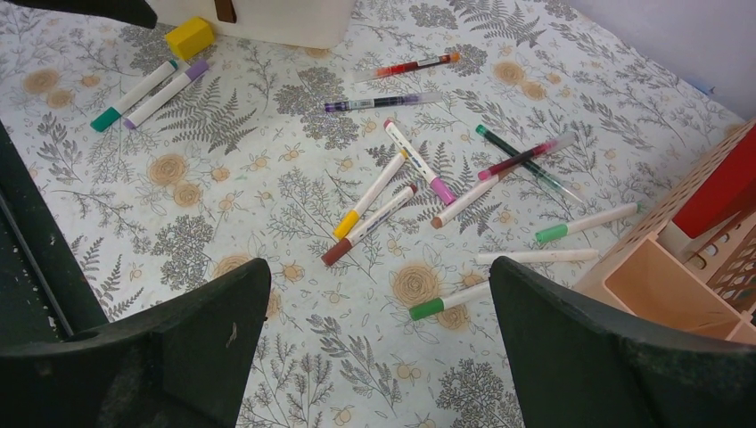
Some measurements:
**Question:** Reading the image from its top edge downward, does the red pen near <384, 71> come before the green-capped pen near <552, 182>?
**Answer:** yes

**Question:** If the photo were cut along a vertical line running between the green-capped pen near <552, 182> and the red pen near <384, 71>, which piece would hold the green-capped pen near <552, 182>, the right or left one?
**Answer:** right

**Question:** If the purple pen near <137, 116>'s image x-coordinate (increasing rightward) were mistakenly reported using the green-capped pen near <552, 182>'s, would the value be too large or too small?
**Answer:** too large

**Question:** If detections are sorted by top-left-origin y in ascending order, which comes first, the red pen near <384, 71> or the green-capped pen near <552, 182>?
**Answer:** the red pen

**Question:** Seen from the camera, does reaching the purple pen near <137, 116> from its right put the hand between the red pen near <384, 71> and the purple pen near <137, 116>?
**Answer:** yes

